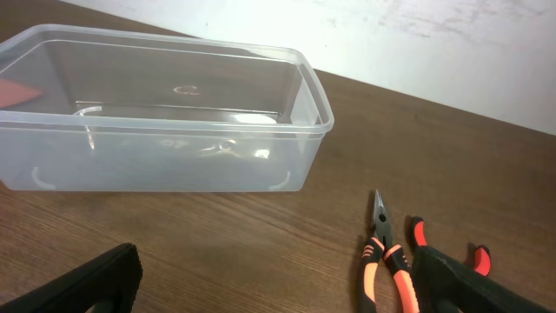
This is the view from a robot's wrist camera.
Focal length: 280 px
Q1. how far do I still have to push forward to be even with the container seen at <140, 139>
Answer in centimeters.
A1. roughly 14.7 cm

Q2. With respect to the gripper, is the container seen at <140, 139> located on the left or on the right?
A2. left

